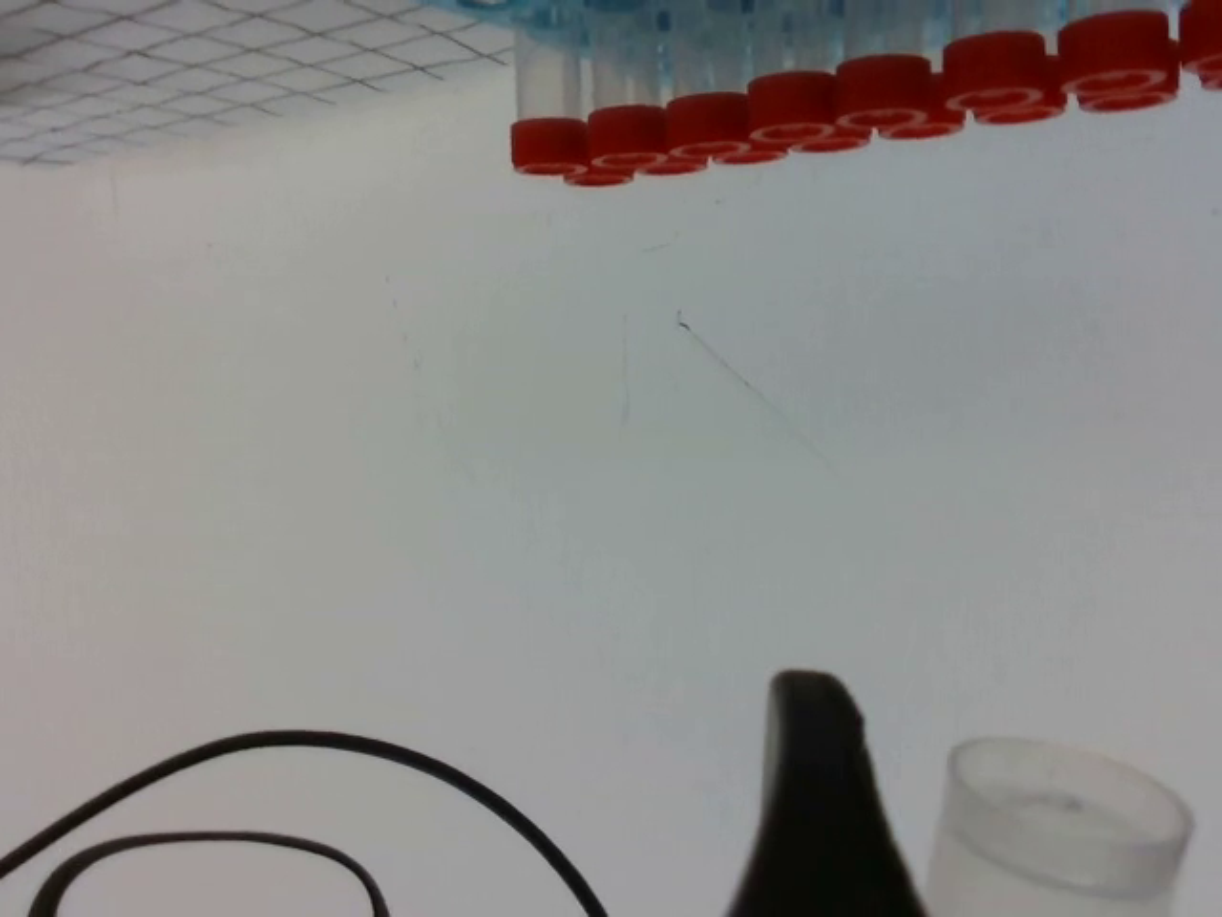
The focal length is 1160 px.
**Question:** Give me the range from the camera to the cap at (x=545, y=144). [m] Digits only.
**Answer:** 0.427

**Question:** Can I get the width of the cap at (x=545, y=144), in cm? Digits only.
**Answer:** 2.0

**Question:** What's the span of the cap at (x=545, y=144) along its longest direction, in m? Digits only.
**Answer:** 0.029

